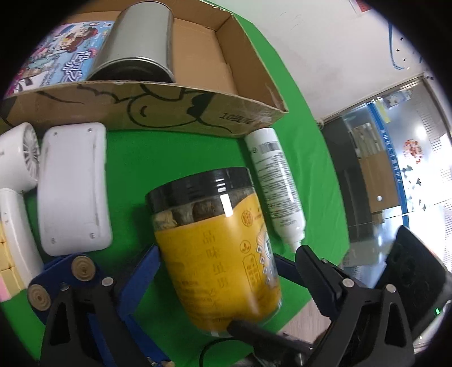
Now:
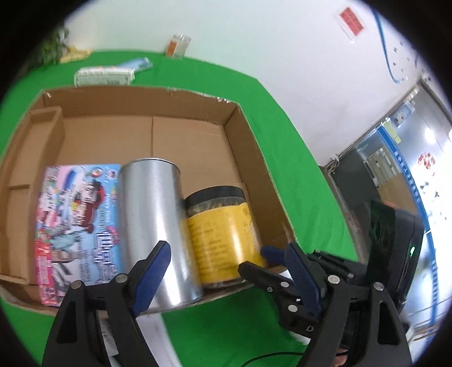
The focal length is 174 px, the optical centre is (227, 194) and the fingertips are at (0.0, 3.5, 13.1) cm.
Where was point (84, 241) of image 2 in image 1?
[61, 58]
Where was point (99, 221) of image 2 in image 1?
[83, 45]
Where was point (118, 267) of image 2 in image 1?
[85, 72]
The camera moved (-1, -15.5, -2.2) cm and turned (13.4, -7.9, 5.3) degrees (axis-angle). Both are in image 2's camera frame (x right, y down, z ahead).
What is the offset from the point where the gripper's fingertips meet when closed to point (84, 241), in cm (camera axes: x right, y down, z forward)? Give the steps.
Match in image 1: (61, 58)
Lens distortion: too large to triangulate
Depth by eye ≈ 13.9 cm
Right of the camera ≈ -15.9 cm
Down from the camera ≈ 5.2 cm
From the fingertips = (right, down, depth) - fingertips = (-15.9, 5.2, 13.9) - (0.0, 3.5, 13.1) = (-15.9, 1.7, 0.8) cm
Between the fingers? no
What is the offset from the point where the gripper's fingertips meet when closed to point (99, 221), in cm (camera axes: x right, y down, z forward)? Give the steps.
Match in image 1: (83, 45)
Lens distortion: too large to triangulate
Depth by eye ≈ 15.9 cm
Right of the camera ≈ -14.8 cm
Down from the camera ≈ 3.1 cm
From the fingertips = (right, down, depth) - fingertips = (-14.8, 3.1, 15.9) - (0.0, 3.5, 13.1) = (-14.8, -0.4, 2.8) cm
Between the fingers? no
